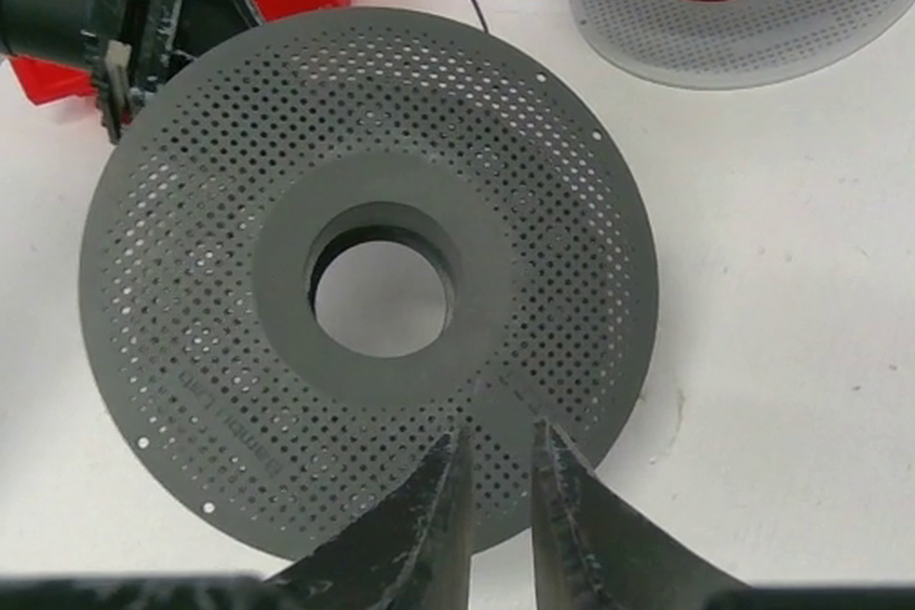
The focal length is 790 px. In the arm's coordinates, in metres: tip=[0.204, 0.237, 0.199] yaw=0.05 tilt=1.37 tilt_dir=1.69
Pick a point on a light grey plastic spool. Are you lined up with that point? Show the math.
Light grey plastic spool: pixel (765, 37)
Going straight down, the gripper lands at: (656, 596)
Error right in the picture: about 0.081 m
Error up in the picture: about 0.269 m
Picture right, in the arm's axes = (cos(yaw), sin(yaw)) = (cos(0.05), sin(0.05)) = (0.999, 0.050)
Picture up, in the arm's axes = (-sin(yaw), cos(yaw)) = (-0.050, 0.999)
Move = error right * picture right + error up * picture up = 0.081 * (0.999, 0.050) + 0.269 * (-0.050, 0.999) = (0.067, 0.273) m
Goal = tip + move = (0.204, 0.237) + (0.067, 0.273) = (0.271, 0.510) m
Distance to move = sqrt(0.067^2 + 0.273^2) = 0.281 m
Lined up (within 0.02 m)? 0.281 >= 0.02, so no
